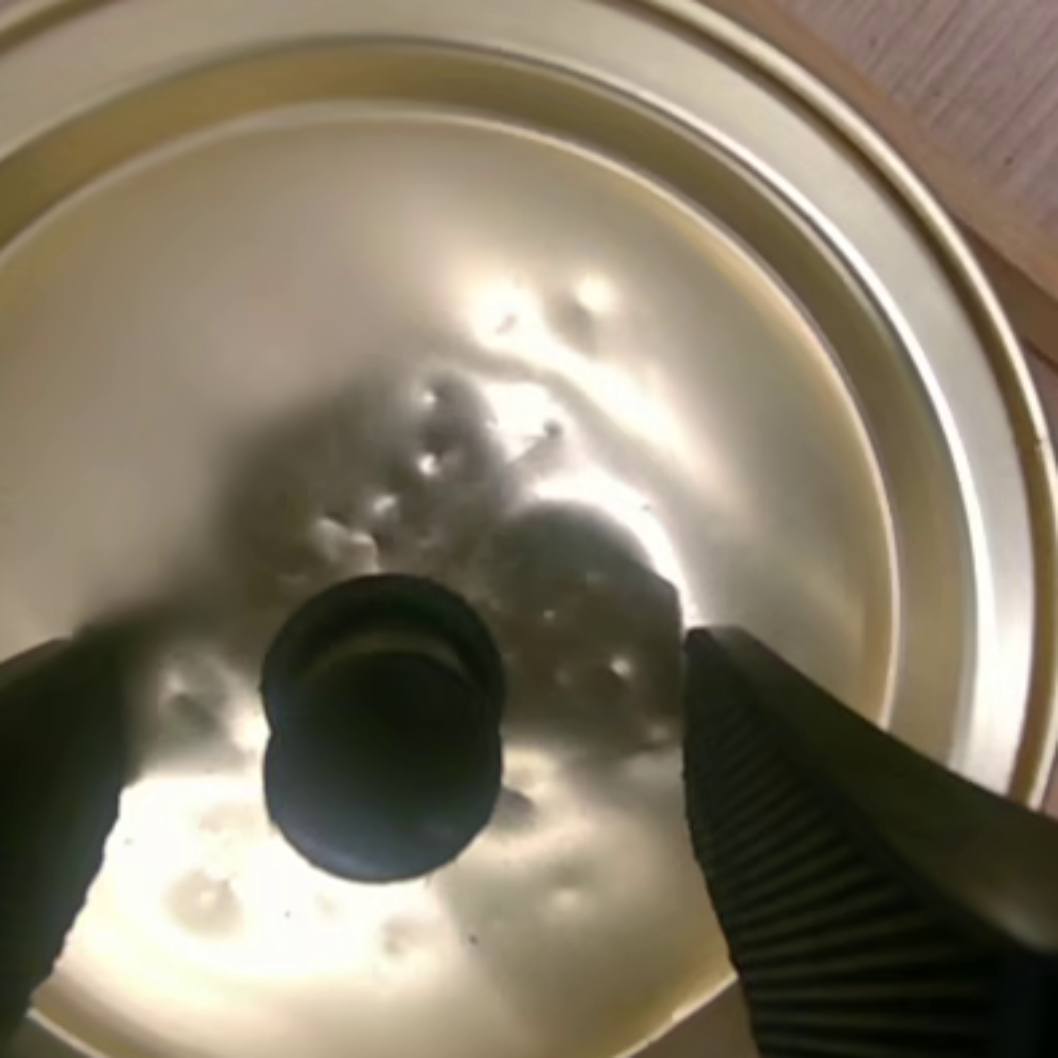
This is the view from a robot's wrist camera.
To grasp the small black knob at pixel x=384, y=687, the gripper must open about 0.9 inches.
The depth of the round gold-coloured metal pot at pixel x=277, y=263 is 5.2 inches.
